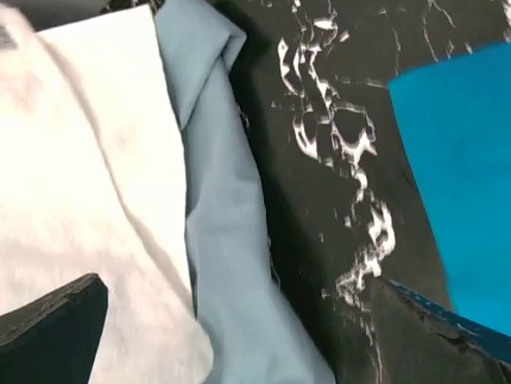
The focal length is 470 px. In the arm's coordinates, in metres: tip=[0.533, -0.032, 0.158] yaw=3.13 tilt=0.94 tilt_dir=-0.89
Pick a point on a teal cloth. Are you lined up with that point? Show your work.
Teal cloth: pixel (510, 127)
Spot straight below the gripper: (414, 224)
Error right in the picture ≈ 0.044 m
Error up in the picture ≈ 0.053 m
Picture right, in the arm's axes = (cos(yaw), sin(yaw)) = (cos(3.13), sin(3.13)) = (-1.000, 0.012)
Picture up, in the arm's axes = (-sin(yaw), cos(yaw)) = (-0.012, -1.000)
Move = error right × picture right + error up × picture up = 0.044 × (-1.000, 0.012) + 0.053 × (-0.012, -1.000) = (-0.045, -0.052) m
New position = tip + move = (0.533, -0.032) + (-0.045, -0.052) = (0.488, -0.084) m
Distance to move = √((-0.045)² + (-0.052)²) = 0.069 m
Lined up (within 0.02 m)? 0.069 ≥ 0.02, so no
